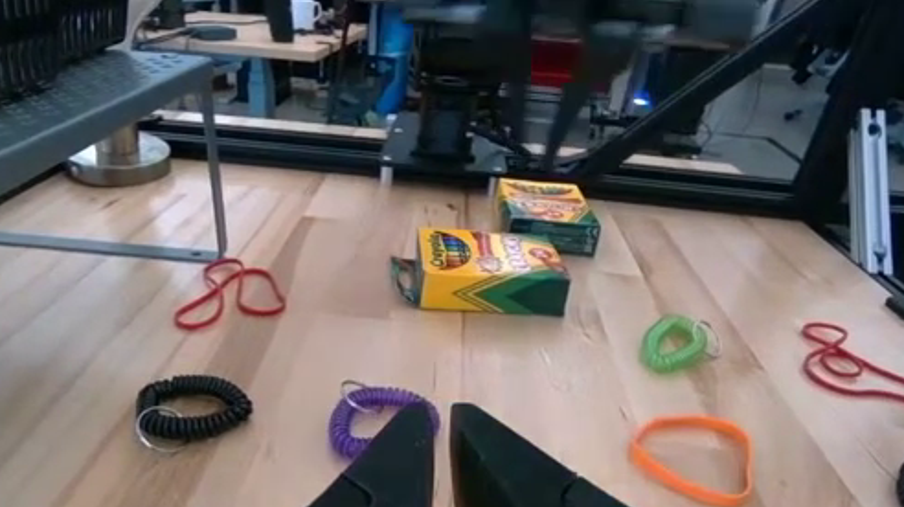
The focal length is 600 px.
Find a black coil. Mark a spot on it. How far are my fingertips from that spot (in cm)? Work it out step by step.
Where the fingertips would meet: pixel (444, 434), depth ≈ 11.0 cm
Black coil: pixel (186, 428), depth ≈ 27.4 cm
Forward = object depth - fingertip depth = 27.4 - 11.0 = 16.4 cm
Right of the fingertips ≈ -10.4 cm
Down from the fingertips ≈ 2.6 cm
Distance = √(forward² + right² + down²) = √(16.4² + (-10.4)² + 2.6²) = 19.6 cm
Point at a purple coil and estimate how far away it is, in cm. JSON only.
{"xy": [373, 397], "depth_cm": 30.4}
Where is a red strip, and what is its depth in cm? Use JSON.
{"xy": [844, 364], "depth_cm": 36.8}
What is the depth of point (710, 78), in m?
0.52
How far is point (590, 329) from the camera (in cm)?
38.5
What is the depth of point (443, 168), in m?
0.59
